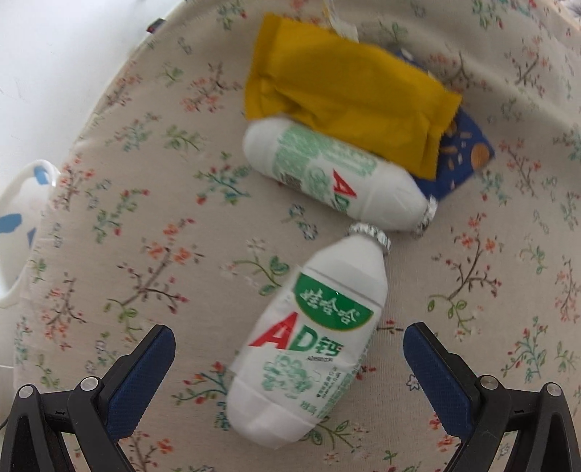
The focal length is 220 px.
Input: camera distance: the spot at pixel (230, 186) less than the spot at pixel (475, 166)?
Output: no
Input: how far is the spot at pixel (475, 166) from the spot at pixel (313, 294) in real life
Round it. Don't use digits.
Output: eleven centimetres
Input: Could you estimate how far the spot at pixel (313, 294) is from the camera? Round it. Don't use digits.
Output: eleven centimetres
Input: distance from camera to the spot at pixel (181, 439)? Round it. Don't use digits.
Output: eleven centimetres
Input: What depth would a depth sensor at the camera report for the spot at pixel (322, 80)? Round it. Don't use digits.
Output: twelve centimetres
